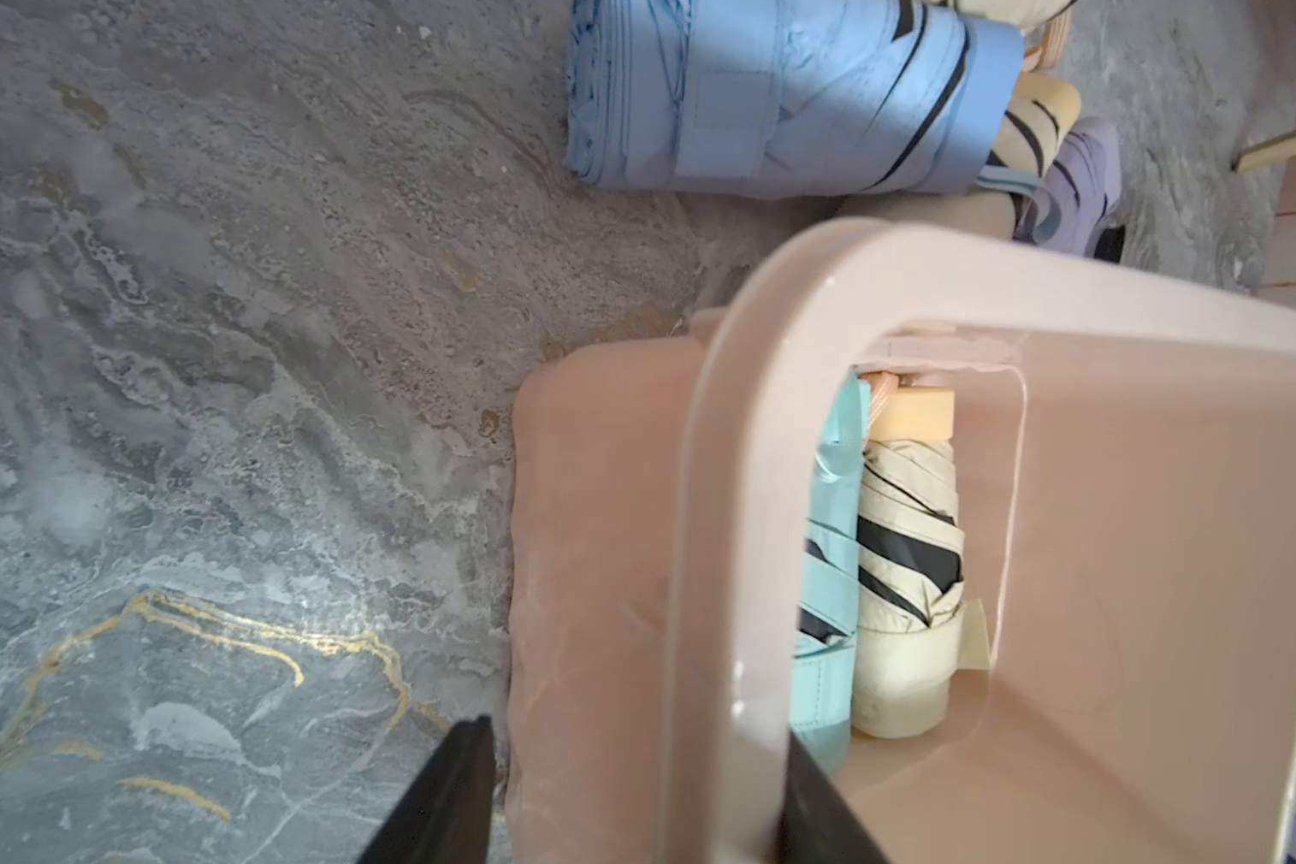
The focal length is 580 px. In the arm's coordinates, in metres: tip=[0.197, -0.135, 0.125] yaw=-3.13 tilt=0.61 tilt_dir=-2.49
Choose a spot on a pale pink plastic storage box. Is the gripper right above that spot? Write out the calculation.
Pale pink plastic storage box: pixel (1128, 761)
Spot straight below the gripper: (614, 737)
Error right in the image ≈ 0.252 m
Error up in the image ≈ -0.102 m
Image right, in the arm's axes = (cos(yaw), sin(yaw)) = (cos(-3.13), sin(-3.13)) = (-1.000, -0.012)
Image up, in the arm's axes = (-sin(yaw), cos(yaw)) = (0.012, -1.000)
Move = error right × image right + error up × image up = 0.252 × (-1.000, -0.012) + (-0.102) × (0.012, -1.000) = (-0.253, 0.099) m
Goal = tip + move = (0.197, -0.135) + (-0.253, 0.099) = (-0.056, -0.036) m
Distance to move = √((-0.253)² + 0.099²) = 0.272 m
Lined up (within 0.02 m)? 0.272 ≥ 0.02, so no
